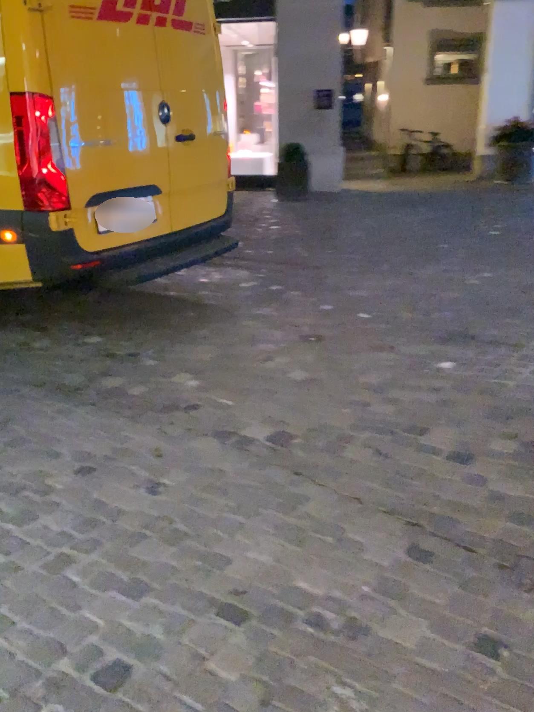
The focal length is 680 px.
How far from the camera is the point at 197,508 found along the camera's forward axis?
2391mm

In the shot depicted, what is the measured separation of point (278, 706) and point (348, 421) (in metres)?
1.56

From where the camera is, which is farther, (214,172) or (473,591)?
(214,172)

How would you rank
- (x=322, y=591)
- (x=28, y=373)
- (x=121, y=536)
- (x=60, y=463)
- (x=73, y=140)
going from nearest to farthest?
1. (x=322, y=591)
2. (x=121, y=536)
3. (x=60, y=463)
4. (x=73, y=140)
5. (x=28, y=373)

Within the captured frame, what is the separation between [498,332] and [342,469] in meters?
1.91

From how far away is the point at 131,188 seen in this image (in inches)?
147

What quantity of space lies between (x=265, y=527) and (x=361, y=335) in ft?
6.48

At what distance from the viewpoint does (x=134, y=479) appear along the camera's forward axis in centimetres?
257

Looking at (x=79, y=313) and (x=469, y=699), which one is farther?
(x=79, y=313)

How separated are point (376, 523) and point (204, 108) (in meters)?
2.76

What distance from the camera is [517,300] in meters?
4.75

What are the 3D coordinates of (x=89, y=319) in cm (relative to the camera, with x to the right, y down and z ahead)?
(-117, -24, 446)

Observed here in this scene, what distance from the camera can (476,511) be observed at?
92.2 inches

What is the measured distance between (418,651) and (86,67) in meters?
3.02

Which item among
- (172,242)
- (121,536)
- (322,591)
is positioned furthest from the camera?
(172,242)

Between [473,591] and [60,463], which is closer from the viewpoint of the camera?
[473,591]

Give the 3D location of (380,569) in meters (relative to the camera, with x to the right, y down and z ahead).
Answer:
(0.34, 0.64, 2.07)

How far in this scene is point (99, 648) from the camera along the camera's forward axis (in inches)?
67.9

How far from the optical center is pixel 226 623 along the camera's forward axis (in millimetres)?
1823

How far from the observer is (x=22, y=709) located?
1.55 metres

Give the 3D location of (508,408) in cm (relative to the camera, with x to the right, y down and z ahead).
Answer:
(108, 24, 307)

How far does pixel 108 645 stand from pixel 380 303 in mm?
3353

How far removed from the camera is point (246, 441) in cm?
287
